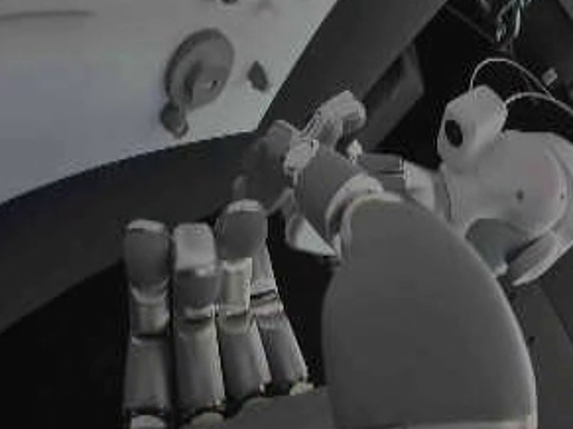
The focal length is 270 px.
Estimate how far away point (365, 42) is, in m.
0.419
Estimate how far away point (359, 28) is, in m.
0.365
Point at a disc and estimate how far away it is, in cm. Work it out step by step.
Location: (203, 65)
Edge pixels: (181, 106), (218, 32)
Apparent size = sqrt((218 - 181)**2 + (106 - 32)**2) = 83 px
Actual size ~ 5.5 cm
Depth = focal length * actual size / apparent size = 270 * 5.5 / 83 = 17.9 cm
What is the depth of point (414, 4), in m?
0.428
